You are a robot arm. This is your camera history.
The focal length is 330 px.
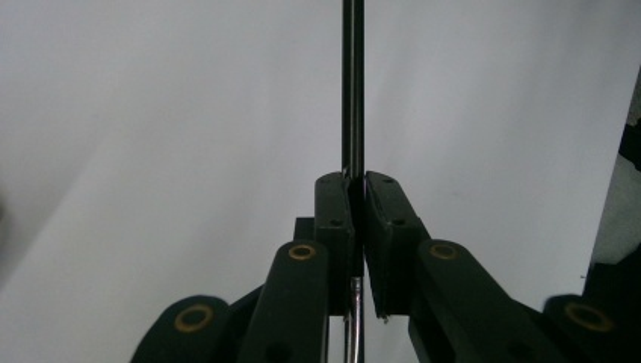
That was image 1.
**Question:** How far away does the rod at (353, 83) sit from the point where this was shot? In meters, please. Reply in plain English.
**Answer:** The rod at (353, 83) lies at roughly 0.097 m from the camera.

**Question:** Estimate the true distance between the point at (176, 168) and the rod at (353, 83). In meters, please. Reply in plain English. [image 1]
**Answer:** The direct distance between the point at (176, 168) and the rod at (353, 83) works out to 0.128 m.

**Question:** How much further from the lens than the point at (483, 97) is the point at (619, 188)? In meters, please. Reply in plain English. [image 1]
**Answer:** Depth-wise, the point at (619, 188) exceeds the point at (483, 97) by 0.112 m.

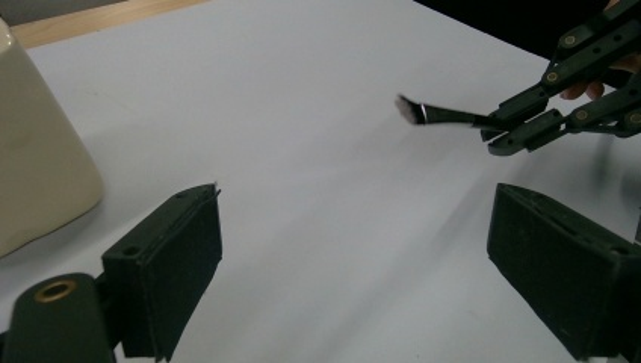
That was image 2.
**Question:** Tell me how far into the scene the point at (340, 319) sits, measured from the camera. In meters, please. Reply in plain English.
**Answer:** The point at (340, 319) lies at roughly 0.188 m from the camera.

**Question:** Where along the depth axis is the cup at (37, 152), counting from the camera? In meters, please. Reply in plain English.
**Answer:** The depth at the cup at (37, 152) is 0.159 m.

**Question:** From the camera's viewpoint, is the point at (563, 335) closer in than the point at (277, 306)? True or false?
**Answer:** true

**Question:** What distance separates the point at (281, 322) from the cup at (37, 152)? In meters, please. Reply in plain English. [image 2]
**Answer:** From the point at (281, 322) to the cup at (37, 152) it is 0.151 m.

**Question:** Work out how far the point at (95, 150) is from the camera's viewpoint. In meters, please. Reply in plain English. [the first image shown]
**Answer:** The depth of the point at (95, 150) is 0.189 m.

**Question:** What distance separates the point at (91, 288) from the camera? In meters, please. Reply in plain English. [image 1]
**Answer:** The depth of the point at (91, 288) is 0.169 m.

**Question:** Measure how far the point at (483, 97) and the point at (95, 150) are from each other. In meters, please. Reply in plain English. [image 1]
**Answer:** From the point at (483, 97) to the point at (95, 150) it is 0.227 m.

